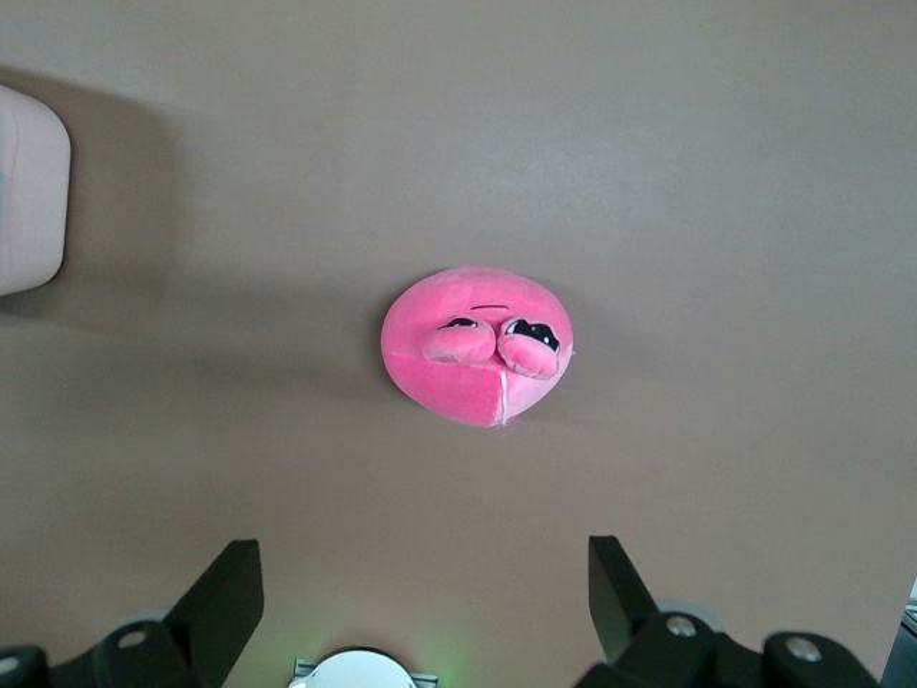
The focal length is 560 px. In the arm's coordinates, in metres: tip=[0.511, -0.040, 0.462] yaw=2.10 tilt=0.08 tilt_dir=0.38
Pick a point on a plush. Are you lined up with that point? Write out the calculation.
Plush: at (476, 337)
Where the gripper would land: (448, 353)
Offset right in the picture ≈ 0.022 m
Offset up in the picture ≈ 0.012 m
Picture right, in the arm's axes = (cos(yaw), sin(yaw)) = (cos(2.10), sin(2.10)) = (-0.505, 0.863)
Picture up, in the arm's axes = (-sin(yaw), cos(yaw)) = (-0.863, -0.505)
Move = offset right · picture right + offset up · picture up = 0.022 · (-0.505, 0.863) + 0.012 · (-0.863, -0.505) = (-0.021, 0.013) m
Goal = tip + move = (0.511, -0.040) + (-0.021, 0.013) = (0.490, -0.027) m
Distance to move = √((-0.021)² + 0.013²) = 0.025 m
Lined up (within 0.02 m)? 0.025 ≥ 0.02, so no
